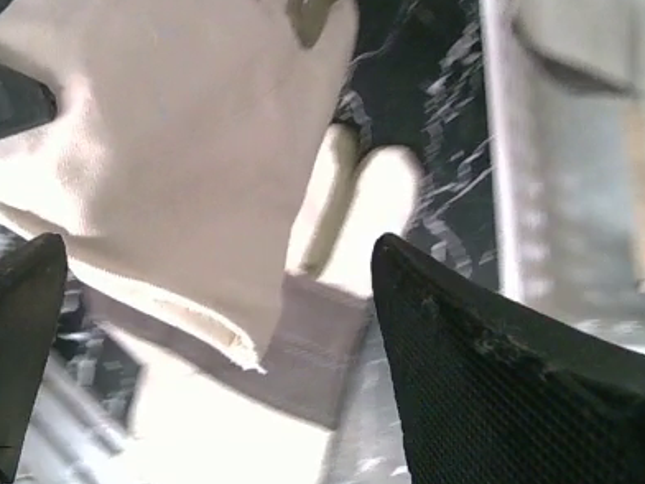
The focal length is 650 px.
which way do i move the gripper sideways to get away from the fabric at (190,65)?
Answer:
Right
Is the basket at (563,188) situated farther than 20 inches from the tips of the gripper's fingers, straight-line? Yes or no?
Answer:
No
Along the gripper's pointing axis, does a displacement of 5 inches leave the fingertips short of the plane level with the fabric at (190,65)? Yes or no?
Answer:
No
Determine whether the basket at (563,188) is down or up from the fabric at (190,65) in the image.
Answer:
Down
